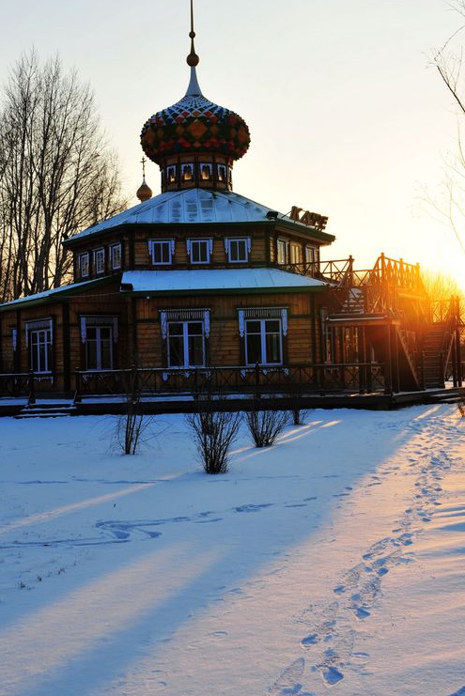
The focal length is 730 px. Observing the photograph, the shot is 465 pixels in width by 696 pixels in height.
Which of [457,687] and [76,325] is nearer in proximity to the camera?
[457,687]

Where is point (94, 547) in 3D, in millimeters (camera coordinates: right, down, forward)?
(-1276, 1837, 6729)

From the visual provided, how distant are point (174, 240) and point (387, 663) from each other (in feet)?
78.5

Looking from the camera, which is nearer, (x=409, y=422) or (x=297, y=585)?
(x=297, y=585)

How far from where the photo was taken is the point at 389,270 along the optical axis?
23.6m

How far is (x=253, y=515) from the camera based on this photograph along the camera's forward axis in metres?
7.95

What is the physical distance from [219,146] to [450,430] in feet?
61.2

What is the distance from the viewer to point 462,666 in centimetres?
396

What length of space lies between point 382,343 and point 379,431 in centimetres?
822

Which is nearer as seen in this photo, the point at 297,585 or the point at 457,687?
the point at 457,687

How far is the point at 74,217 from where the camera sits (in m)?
38.5

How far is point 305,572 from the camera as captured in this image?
226 inches

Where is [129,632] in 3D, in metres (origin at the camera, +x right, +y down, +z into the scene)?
(-0.65, 1.79, 4.59)

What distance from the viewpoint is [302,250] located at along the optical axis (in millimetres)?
30327

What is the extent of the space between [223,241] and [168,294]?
3.96 metres

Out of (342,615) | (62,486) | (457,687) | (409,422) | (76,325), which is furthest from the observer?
(76,325)

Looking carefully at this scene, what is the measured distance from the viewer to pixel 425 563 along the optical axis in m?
5.80

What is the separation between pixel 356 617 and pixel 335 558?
138cm

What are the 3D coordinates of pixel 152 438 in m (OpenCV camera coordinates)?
(-1.66, 1.87, 15.09)

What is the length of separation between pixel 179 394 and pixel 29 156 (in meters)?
18.4

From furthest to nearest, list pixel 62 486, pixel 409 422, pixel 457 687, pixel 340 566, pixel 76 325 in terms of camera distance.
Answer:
pixel 76 325 > pixel 409 422 > pixel 62 486 > pixel 340 566 > pixel 457 687

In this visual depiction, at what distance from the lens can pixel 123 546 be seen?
6744 millimetres

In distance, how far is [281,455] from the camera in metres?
12.3
